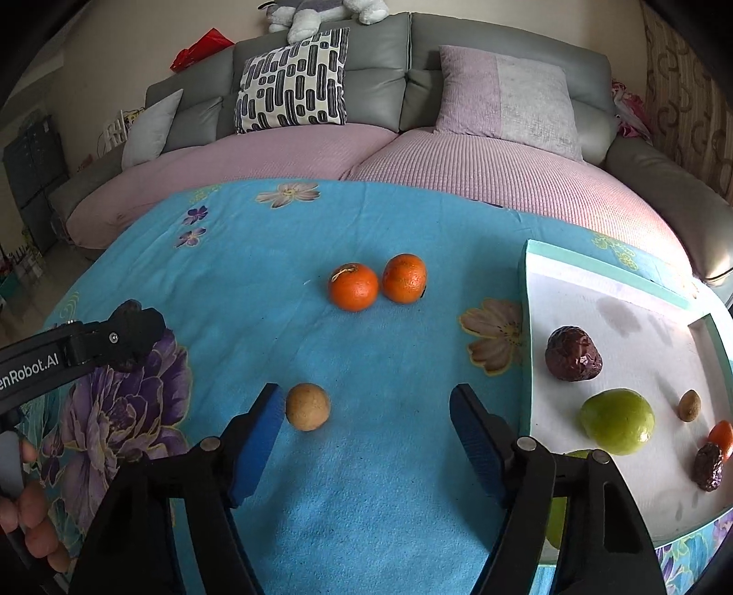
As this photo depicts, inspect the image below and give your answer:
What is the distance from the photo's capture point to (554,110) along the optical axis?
449 mm

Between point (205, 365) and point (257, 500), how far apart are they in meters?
0.10

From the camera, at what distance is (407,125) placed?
757mm

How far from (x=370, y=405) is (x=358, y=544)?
0.253 feet

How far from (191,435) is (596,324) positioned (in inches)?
12.09

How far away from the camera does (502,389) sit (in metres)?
0.15

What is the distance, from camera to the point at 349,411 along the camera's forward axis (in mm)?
149

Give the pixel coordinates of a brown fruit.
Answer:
(307, 407)

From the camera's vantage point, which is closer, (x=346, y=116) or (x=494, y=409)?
(x=494, y=409)

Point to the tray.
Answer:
[615, 293]

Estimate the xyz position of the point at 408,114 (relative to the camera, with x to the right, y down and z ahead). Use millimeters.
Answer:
(140, -649, 731)

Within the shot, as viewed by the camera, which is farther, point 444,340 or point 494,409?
point 444,340

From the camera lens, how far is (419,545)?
97mm

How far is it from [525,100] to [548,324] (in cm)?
67.3

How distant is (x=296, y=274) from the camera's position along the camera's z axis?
0.23 m

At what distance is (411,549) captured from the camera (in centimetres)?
9.6

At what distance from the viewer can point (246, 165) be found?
18.72 inches

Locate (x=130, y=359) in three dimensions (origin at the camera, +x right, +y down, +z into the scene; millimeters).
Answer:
(-127, 24, 112)

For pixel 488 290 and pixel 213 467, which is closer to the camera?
pixel 213 467
